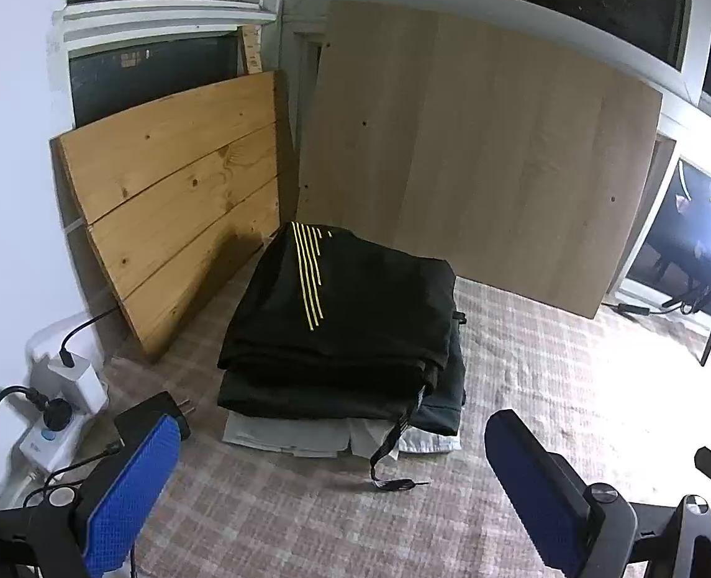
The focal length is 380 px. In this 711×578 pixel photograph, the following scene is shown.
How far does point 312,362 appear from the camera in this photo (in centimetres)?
34.2

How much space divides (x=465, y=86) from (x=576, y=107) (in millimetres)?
177

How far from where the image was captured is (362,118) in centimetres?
55.4

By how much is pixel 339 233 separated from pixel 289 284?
11.7 centimetres

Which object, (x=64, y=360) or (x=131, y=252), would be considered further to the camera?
(x=131, y=252)

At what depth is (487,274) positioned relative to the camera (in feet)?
1.99

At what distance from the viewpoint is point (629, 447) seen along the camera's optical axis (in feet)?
1.21

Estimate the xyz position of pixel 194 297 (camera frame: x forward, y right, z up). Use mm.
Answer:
(459, -206, -10)

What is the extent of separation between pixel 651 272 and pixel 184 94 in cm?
91.0

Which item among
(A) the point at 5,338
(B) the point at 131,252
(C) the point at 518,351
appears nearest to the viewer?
(A) the point at 5,338

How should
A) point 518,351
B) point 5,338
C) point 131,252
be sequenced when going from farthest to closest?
point 518,351 → point 131,252 → point 5,338

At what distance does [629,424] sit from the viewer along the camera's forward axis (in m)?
0.40

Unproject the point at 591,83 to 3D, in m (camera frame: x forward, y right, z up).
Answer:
(0.440, 0.365, 0.316)

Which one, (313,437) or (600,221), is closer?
(313,437)

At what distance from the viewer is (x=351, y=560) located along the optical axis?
26.2cm

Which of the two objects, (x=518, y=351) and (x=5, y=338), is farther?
(x=518, y=351)

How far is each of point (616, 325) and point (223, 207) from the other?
0.68 metres

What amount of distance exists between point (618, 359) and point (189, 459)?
615 millimetres

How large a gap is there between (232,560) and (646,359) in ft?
2.19

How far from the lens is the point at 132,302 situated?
0.36 meters

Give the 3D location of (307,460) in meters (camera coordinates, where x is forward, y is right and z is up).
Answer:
(0.335, -0.044, -0.163)

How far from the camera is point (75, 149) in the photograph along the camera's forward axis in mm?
258

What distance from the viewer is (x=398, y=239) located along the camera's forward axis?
0.62 metres
